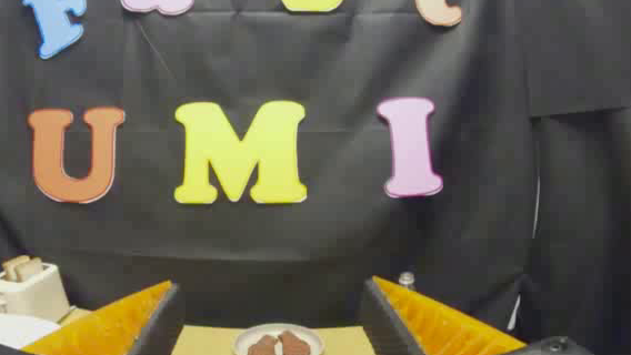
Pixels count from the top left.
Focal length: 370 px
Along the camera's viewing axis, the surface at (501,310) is 0.994m out.
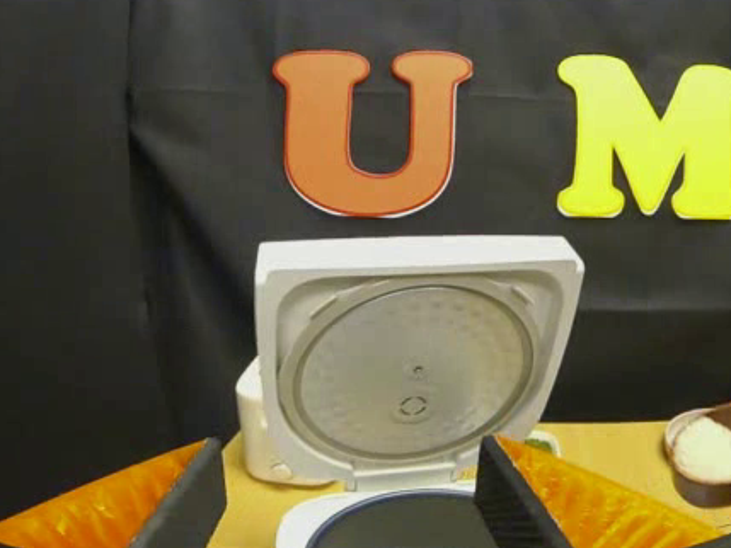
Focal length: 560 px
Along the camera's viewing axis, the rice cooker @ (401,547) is 0.438m out.
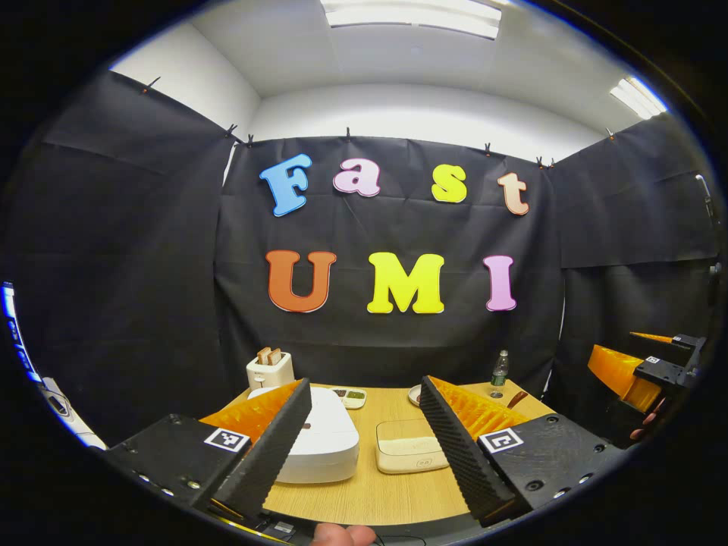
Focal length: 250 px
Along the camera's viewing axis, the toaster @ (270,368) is 0.712m out.
